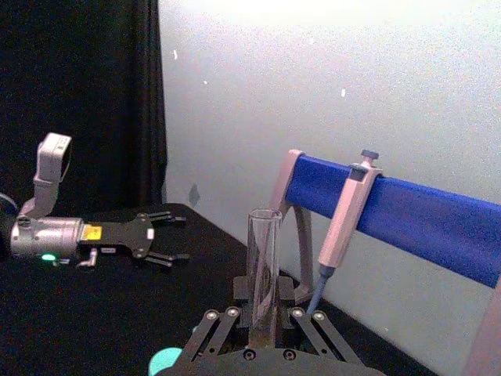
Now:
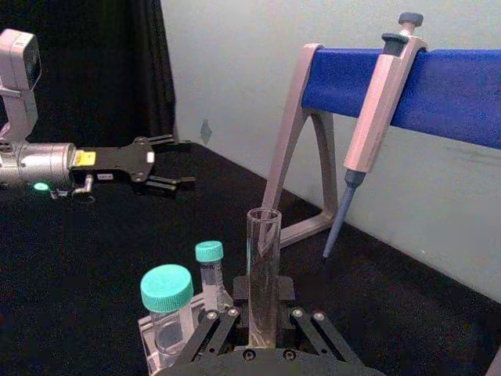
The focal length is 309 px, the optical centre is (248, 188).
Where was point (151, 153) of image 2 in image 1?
[151, 230]
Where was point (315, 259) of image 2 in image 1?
hidden
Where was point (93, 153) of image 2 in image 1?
[99, 228]
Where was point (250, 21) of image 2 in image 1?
[242, 111]
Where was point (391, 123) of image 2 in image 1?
[356, 228]
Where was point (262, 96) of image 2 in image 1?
[250, 174]
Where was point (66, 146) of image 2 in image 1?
[77, 221]
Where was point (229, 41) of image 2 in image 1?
[223, 123]
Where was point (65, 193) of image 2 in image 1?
[66, 261]
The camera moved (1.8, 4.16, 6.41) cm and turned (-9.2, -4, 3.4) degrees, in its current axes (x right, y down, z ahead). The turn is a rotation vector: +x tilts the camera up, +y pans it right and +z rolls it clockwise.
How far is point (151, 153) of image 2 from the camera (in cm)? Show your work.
In image 1: (151, 230)
Lens distortion: small
With the camera's turn undone = (151, 230) rotated by (9.2, 4, -3.4) degrees = (176, 185)
Parallax in y = 185 − 153 = 32 px
Pixels from centre = 185 − 188 = -3 px
Depth = (focal length × move down − pixels from centre × move ahead) ÷ parallax = (309 × 4.16 − (-3) × 6.41) ÷ 32 = (1285.44 − (-19.23)) ÷ 32 = 1304.67 ÷ 32 = 40.8 cm
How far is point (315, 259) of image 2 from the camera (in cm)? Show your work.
In image 1: hidden, so can't triangulate
Estimated depth ≈ 42.6 cm
